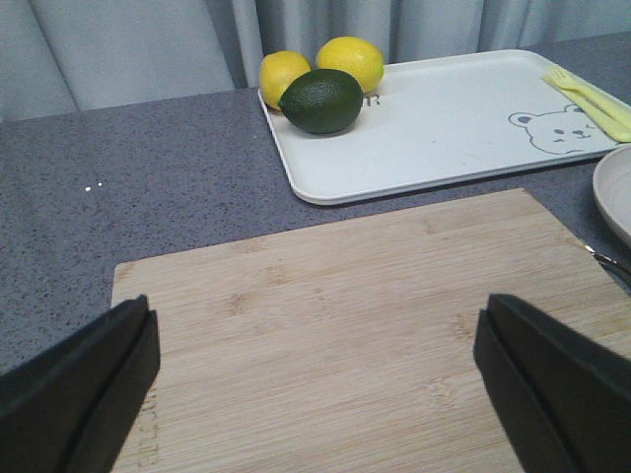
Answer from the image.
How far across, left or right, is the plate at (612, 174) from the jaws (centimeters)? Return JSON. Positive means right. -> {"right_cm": 25.8}
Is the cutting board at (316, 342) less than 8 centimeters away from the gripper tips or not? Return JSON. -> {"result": false}
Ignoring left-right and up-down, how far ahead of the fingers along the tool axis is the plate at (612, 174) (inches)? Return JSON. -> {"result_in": 12.0}
